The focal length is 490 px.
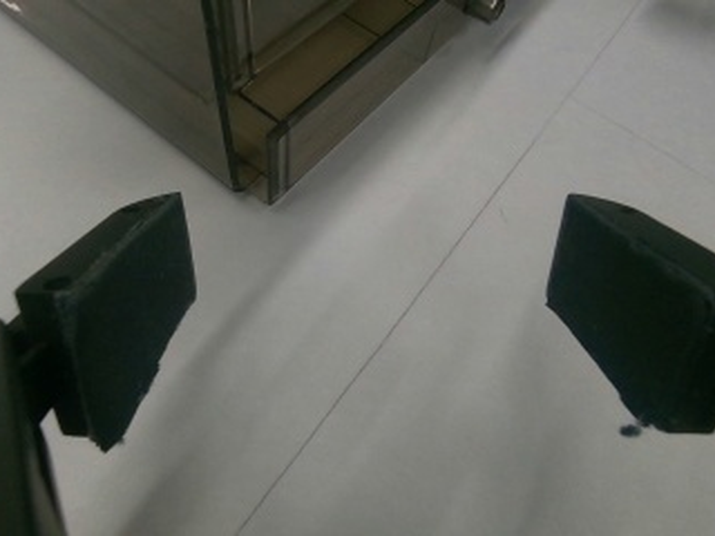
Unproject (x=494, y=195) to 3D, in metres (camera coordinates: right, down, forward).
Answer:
(0.043, -0.023, 0.155)

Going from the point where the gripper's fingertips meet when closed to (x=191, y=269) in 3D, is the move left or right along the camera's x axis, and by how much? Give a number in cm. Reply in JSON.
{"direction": "left", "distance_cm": 3.6}

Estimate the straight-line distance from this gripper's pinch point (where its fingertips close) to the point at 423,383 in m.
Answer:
0.043

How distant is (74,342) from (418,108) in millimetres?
134

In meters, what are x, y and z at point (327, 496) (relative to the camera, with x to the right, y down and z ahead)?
(-0.007, 0.053, 0.112)

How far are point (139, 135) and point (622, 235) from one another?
134mm

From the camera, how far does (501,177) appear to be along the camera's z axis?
0.519ft

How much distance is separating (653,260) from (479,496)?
0.070 meters

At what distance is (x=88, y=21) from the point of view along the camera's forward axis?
120 mm

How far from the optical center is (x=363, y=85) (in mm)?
143

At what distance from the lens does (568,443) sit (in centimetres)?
12.5

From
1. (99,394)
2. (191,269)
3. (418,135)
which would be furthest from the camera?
(418,135)

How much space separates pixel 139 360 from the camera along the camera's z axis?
0.275 ft

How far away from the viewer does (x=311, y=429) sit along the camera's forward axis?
118 millimetres

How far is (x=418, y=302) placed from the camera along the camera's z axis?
5.34 inches

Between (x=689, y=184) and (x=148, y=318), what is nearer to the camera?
(x=148, y=318)

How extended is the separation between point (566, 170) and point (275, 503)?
134 millimetres

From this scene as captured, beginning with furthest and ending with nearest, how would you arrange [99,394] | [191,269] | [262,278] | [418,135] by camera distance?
[418,135], [262,278], [191,269], [99,394]

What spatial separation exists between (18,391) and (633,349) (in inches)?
3.61

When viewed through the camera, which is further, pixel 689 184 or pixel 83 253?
pixel 689 184

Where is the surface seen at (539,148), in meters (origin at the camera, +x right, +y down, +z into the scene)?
(0.061, -0.040, 0.166)

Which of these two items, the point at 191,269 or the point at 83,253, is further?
the point at 191,269

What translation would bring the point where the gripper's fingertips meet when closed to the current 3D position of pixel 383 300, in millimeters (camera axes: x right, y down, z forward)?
(7, 14, 27)

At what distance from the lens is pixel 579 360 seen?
0.443ft

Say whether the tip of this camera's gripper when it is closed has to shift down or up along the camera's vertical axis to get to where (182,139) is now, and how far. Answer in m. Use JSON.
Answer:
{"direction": "up", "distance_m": 0.032}

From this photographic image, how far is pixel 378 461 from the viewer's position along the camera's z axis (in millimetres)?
117

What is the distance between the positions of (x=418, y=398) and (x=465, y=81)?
4.50 inches
